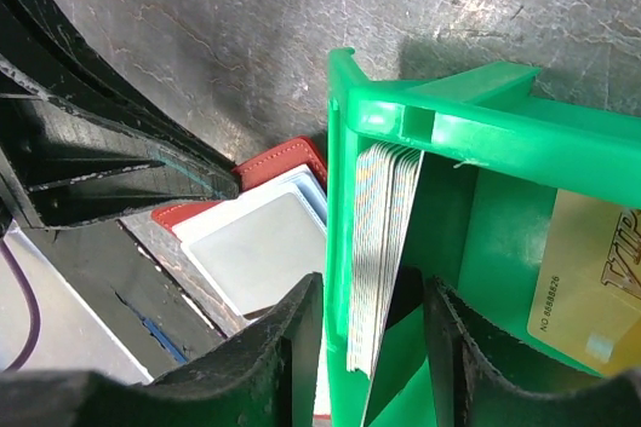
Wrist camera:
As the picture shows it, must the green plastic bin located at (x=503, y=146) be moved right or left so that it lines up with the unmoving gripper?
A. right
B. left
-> B
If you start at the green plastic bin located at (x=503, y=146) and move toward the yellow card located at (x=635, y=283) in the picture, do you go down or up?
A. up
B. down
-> B
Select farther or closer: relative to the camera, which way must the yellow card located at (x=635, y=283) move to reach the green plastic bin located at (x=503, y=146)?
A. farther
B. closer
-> B
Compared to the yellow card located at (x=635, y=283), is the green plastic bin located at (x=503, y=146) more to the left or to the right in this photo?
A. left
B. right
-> A
